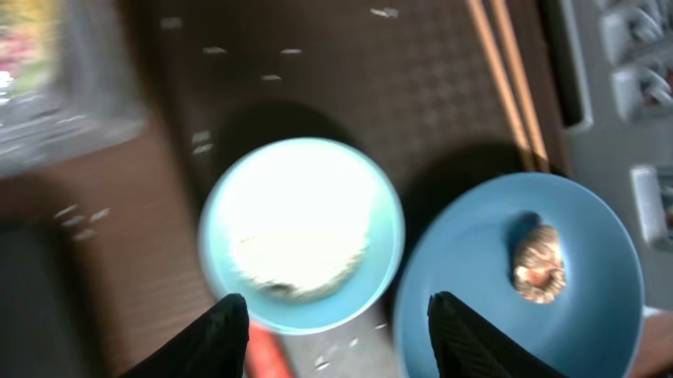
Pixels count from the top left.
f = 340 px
- Operator question: how far should I jog the arm left/right and up/down to center on the blue plate seen at (578, 331)?
(A) left by 7.8 inches and down by 6.1 inches
(B) right by 7.8 inches and up by 6.1 inches
(C) right by 7.8 inches and down by 6.1 inches
(D) left by 7.8 inches and up by 6.1 inches
- (C) right by 7.8 inches and down by 6.1 inches
- Is the fingertip distance to the bowl seen at (305, 183) shorter than 10 inches?
(A) No
(B) Yes
- (B) Yes
- With 8 inches more along my pointing direction, would I still be short of the blue plate seen at (578, 331)?
(A) Yes
(B) No
- (B) No
